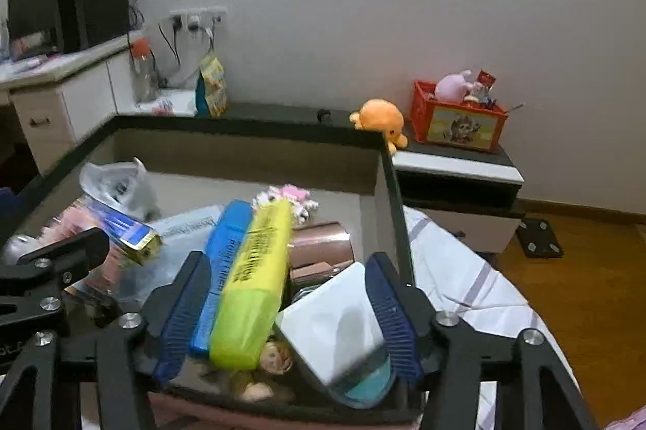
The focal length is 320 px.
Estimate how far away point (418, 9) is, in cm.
94.4
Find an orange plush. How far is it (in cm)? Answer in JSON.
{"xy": [379, 114], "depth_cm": 91.2}
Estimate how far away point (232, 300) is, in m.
0.116
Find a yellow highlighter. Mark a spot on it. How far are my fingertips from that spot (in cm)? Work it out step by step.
Where the fingertips would meet: pixel (288, 266), depth ≈ 12.9 cm
Yellow highlighter: pixel (253, 292), depth ≈ 11.8 cm
Forward = object depth - fingertip depth = 11.8 - 12.9 = -1.1 cm
Right of the fingertips ≈ -1.4 cm
Down from the fingertips ≈ 0.8 cm
Total distance = √(forward² + right² + down²) = √((-1.1)² + (-1.4)² + 0.8²) = 2.0 cm
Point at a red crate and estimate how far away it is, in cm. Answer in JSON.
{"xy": [436, 121], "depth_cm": 95.5}
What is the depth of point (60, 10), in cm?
78.8
